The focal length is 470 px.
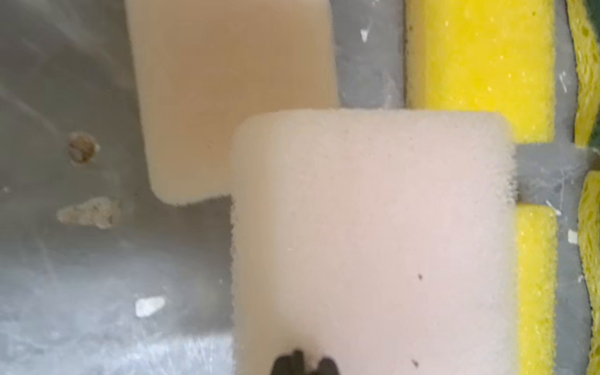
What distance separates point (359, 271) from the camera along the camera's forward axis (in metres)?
0.100

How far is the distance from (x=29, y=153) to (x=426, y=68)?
6.06 inches

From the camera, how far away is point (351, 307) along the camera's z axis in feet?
0.327

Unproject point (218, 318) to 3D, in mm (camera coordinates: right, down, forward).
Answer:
(-31, 46, 190)

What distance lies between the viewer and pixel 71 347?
0.564 feet

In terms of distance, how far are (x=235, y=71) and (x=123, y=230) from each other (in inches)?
2.66

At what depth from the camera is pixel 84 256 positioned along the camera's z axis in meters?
0.169

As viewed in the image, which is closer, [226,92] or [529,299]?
[226,92]

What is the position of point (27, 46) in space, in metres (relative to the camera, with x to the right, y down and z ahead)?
(-0.092, -0.045, 0.154)

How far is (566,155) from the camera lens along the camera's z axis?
253 millimetres

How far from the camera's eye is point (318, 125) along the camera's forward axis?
0.317 ft

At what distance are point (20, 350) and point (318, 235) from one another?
12.6 centimetres

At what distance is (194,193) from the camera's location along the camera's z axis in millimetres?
156

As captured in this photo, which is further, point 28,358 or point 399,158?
point 28,358

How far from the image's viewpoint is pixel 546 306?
0.227 metres

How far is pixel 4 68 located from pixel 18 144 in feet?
0.079

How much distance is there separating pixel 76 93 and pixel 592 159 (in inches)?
10.16

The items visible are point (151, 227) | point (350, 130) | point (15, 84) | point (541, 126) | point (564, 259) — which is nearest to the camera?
point (350, 130)

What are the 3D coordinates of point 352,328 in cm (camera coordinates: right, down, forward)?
(1.1, 2.6, 10.0)

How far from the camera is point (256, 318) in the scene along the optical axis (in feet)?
0.332

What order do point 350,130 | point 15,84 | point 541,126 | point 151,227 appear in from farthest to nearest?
point 541,126, point 151,227, point 15,84, point 350,130

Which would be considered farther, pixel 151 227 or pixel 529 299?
pixel 529 299

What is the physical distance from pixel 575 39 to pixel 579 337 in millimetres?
150
